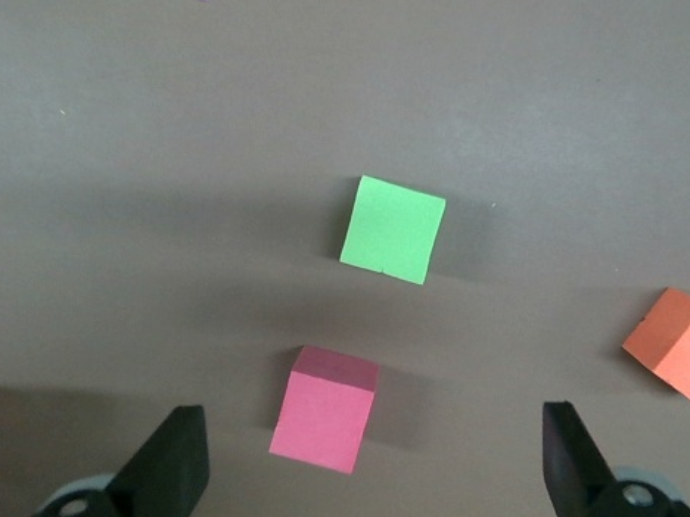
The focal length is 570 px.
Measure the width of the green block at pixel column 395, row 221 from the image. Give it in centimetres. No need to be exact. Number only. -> 6
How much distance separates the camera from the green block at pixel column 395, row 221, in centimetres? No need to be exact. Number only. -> 38
